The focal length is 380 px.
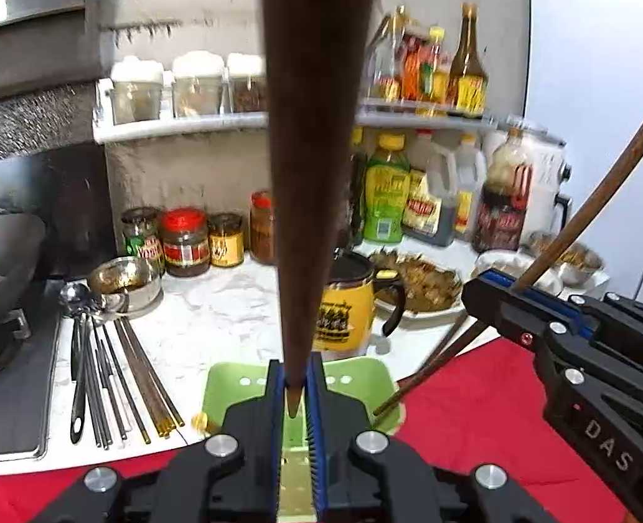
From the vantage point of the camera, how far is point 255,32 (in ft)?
1.96

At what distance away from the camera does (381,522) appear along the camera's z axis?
0.06 metres

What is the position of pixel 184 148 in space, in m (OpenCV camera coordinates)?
(-0.242, -0.204, 0.636)

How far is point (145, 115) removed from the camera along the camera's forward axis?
0.50 m

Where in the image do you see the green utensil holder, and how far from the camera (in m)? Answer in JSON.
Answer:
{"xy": [229, 388], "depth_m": 0.282}

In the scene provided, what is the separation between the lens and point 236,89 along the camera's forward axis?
54.7 cm

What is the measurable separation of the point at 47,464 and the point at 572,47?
4.382 ft

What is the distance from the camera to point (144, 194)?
0.64 metres

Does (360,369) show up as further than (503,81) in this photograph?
No

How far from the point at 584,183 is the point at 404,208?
0.52 m

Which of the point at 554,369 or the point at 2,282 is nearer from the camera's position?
the point at 554,369

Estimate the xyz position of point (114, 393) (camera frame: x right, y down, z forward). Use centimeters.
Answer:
(-25.0, 15.9, 39.9)

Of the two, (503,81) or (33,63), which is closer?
(33,63)

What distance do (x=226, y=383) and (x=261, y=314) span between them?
301 mm

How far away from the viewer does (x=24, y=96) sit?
452mm

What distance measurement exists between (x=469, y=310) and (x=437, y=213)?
69.3 cm

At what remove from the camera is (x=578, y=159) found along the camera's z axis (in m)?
0.83

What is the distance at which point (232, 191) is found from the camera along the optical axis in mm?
713

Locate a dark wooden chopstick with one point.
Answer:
(313, 120)
